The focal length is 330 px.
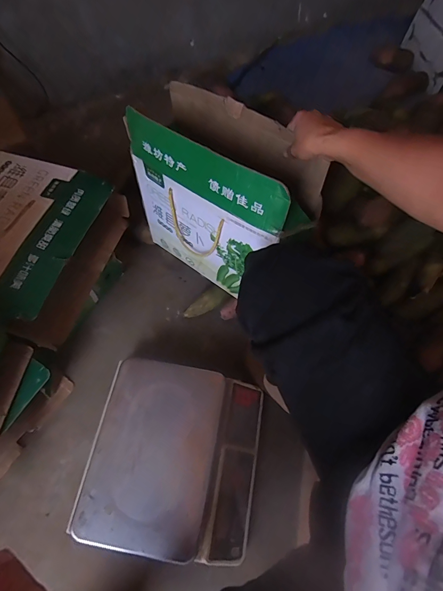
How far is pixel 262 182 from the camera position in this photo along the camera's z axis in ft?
1.617

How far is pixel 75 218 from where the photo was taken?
26.04 inches

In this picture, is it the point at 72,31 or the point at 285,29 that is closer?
the point at 72,31

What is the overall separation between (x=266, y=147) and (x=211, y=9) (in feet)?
2.964

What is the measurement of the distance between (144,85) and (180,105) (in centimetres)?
77.0

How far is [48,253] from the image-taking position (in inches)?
24.29

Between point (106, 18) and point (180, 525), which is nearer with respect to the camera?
point (180, 525)

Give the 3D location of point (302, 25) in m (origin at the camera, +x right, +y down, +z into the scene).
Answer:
(0.314, -1.053, 1.305)

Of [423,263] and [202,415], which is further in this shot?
[423,263]

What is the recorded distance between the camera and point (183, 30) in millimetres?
1151

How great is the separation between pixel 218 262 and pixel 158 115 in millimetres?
952

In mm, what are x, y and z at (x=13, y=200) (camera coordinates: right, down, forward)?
(-413, -189, 665)

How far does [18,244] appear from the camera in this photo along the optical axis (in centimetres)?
62.1

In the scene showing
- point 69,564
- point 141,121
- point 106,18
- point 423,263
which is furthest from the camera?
point 106,18

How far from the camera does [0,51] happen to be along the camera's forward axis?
3.117ft

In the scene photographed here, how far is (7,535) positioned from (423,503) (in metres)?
0.786

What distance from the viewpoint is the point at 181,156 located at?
0.555m

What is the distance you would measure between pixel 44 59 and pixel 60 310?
907mm

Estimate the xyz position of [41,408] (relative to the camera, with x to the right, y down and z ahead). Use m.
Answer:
(-0.410, 0.257, 0.763)

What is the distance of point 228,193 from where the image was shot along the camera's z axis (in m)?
0.543

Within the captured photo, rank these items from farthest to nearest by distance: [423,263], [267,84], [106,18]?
[267,84] > [106,18] > [423,263]

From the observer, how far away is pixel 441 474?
226 mm

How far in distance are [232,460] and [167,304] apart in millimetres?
400
